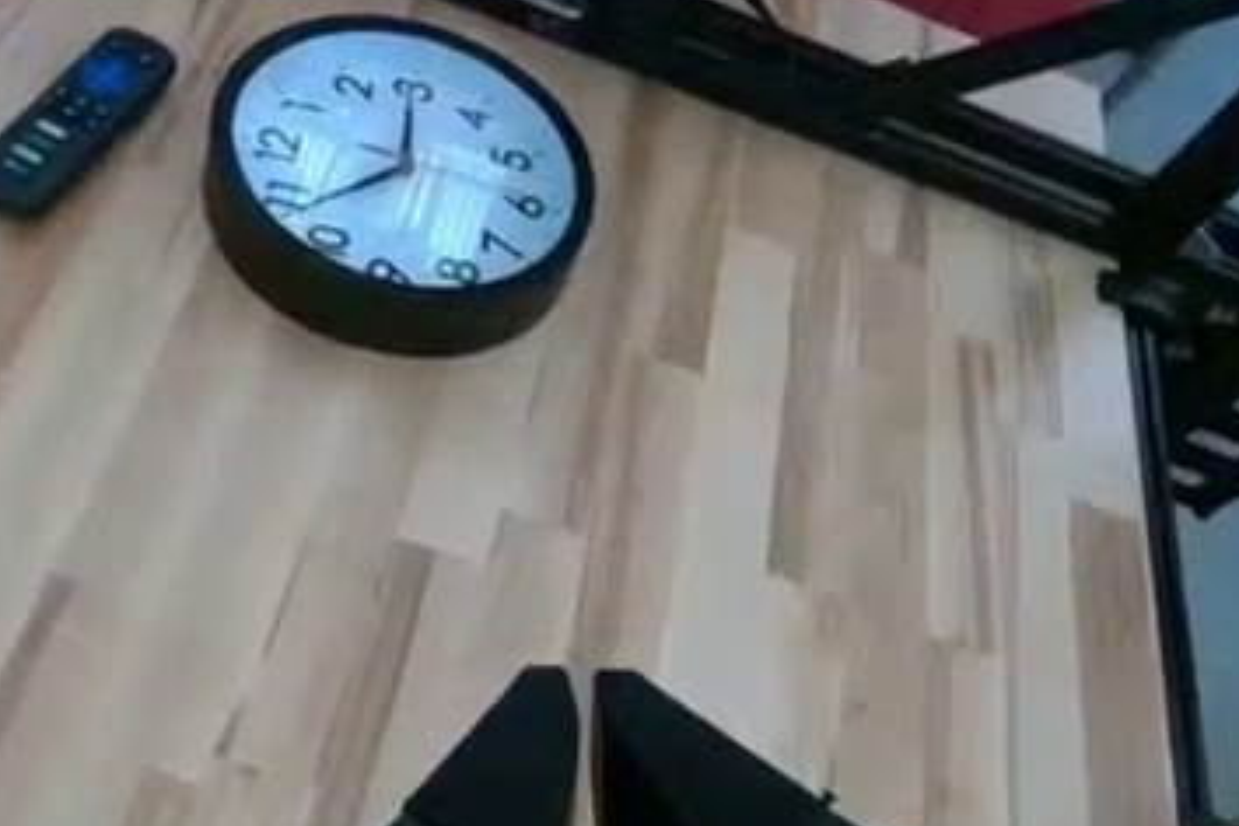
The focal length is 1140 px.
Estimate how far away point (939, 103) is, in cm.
80.7
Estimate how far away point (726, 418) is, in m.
0.668
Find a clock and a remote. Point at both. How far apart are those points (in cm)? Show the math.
Clock: at (393, 155), depth ~ 64.5 cm
Remote: at (99, 99), depth ~ 63.5 cm
Difference in the image plane ~ 16.8 cm
Depth difference = 64.5 - 63.5 = 1.0 cm
Total distance = sqrt(difference in the image plane**2 + depth difference**2) = sqrt(16.8**2 + 1.0**2) = 16.8 cm
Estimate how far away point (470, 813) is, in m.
0.075
